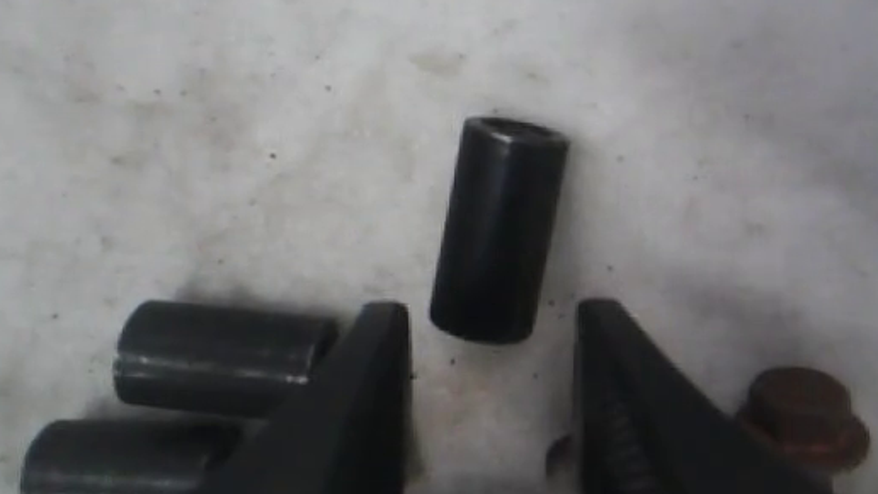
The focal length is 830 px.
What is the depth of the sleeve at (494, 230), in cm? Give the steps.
True size ≈ 1.7 cm
Opposite edges: (445, 221), (551, 241)
Size in pixels = √((551 - 445)² + (241 - 221)²) = 108 px
Distance from the camera = focal length · true size / size in pixels = 830 · 1.7 / 108 = 13.1 cm
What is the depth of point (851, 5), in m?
0.134
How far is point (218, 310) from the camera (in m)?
0.145
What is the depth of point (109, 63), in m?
0.150
